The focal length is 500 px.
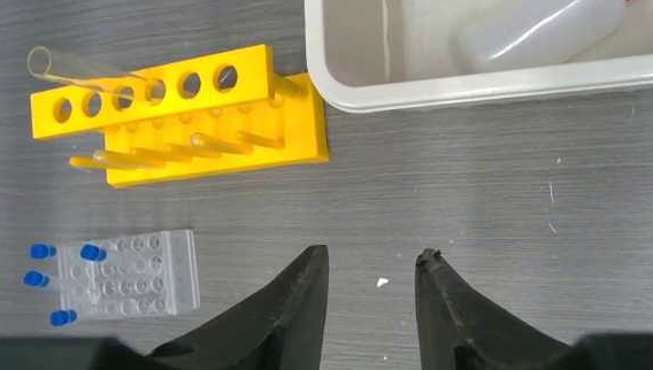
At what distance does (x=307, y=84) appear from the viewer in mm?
430

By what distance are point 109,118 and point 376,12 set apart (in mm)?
227

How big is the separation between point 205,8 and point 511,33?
11.85 inches

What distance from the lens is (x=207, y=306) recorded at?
481 mm

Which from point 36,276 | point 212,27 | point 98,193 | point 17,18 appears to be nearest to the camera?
point 36,276

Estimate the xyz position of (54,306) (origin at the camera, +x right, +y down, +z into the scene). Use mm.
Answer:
(-289, 130, 557)

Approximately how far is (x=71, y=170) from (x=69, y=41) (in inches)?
5.44

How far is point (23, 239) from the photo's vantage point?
57.8 cm

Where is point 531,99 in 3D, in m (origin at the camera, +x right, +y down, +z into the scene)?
(0.158, -0.066, 0.370)

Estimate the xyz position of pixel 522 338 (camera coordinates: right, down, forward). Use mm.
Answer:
(32, 25, 77)

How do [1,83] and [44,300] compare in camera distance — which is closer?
[44,300]

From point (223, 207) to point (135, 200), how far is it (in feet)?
0.342

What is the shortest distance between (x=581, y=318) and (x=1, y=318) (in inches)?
23.71

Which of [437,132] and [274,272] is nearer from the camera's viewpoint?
[437,132]

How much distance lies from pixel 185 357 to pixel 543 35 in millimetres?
322

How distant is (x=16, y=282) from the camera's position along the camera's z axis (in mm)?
580

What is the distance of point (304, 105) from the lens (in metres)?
0.431

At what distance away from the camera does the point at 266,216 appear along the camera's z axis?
1.507 ft

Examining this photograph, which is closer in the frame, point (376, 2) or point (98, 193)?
point (376, 2)

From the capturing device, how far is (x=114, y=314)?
0.491 meters

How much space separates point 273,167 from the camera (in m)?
0.459

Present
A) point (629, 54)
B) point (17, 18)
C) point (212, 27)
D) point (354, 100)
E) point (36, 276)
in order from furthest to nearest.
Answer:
point (17, 18) > point (212, 27) > point (36, 276) > point (629, 54) > point (354, 100)

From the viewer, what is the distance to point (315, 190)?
44.1 cm
